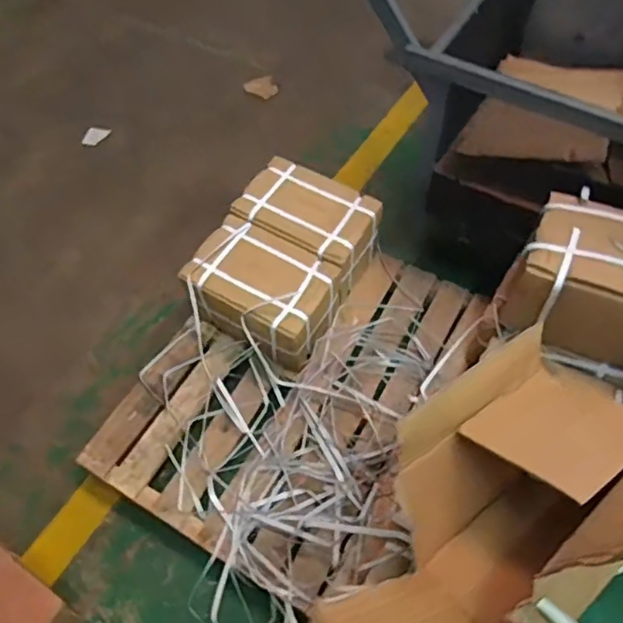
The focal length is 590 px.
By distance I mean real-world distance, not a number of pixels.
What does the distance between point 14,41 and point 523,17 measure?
70.33 inches

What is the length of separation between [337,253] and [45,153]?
1205 mm

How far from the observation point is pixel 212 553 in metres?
1.181

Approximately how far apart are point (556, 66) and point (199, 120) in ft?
3.535

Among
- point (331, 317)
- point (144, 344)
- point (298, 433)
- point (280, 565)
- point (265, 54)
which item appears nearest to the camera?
point (280, 565)

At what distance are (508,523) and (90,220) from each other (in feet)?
4.778

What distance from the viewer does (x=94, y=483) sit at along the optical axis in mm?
1384

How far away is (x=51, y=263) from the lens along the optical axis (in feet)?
5.568

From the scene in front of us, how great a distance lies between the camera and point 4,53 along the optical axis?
2.131 meters

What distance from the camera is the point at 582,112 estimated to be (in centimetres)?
105.7

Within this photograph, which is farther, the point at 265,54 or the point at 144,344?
the point at 265,54

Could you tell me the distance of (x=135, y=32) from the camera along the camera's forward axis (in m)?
2.026

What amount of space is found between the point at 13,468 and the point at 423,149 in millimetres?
1213

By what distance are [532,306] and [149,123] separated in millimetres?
1457

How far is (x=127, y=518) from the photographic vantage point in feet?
4.361

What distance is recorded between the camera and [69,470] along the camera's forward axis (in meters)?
1.406

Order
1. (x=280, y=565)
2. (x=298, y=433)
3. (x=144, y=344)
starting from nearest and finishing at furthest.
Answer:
1. (x=280, y=565)
2. (x=298, y=433)
3. (x=144, y=344)

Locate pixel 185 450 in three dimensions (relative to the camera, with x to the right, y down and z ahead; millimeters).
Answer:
(-276, 303, 1276)

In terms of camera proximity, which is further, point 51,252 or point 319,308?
point 51,252

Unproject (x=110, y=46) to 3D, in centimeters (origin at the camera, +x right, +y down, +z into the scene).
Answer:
(-69.9, -92.3, 204.0)

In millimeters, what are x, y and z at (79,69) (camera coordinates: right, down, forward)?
(-813, -848, 2047)

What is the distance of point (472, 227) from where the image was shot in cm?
145.1
